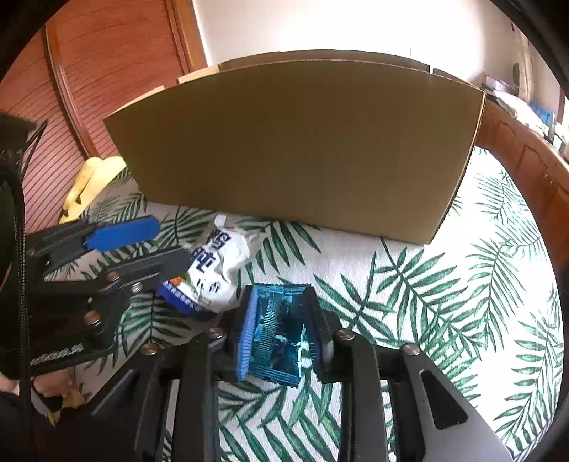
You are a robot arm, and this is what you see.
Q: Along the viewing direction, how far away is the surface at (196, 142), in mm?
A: Approx. 139 mm
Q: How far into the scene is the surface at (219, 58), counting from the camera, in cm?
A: Approx. 153 cm
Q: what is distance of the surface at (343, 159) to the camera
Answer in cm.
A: Approx. 12 cm
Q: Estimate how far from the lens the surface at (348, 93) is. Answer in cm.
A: Approx. 8 cm
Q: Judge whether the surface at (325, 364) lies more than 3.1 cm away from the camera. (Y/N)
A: Y
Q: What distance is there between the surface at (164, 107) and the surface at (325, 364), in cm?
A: Approx. 17 cm
